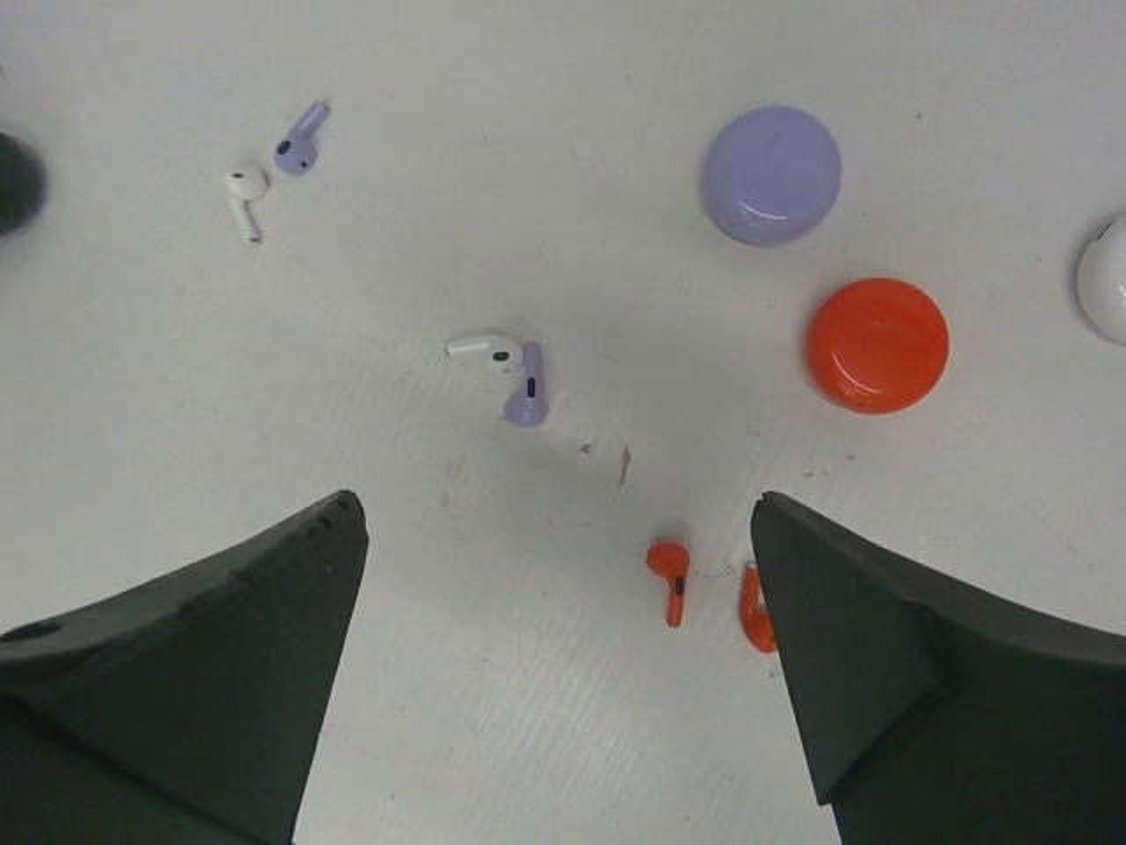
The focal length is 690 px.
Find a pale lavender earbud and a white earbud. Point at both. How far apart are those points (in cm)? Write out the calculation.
Pale lavender earbud: at (294, 157), depth ≈ 27.2 cm
White earbud: at (505, 352), depth ≈ 26.2 cm
Offset across the image ≈ 11.7 cm
Depth offset = 27.2 − 26.2 = 1.0 cm
Total distance = √(offset across the image² + depth offset²) = √(11.7² + 1.0²) = 11.7 cm
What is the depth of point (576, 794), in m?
0.268
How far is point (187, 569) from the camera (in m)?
0.099
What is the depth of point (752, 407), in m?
0.263
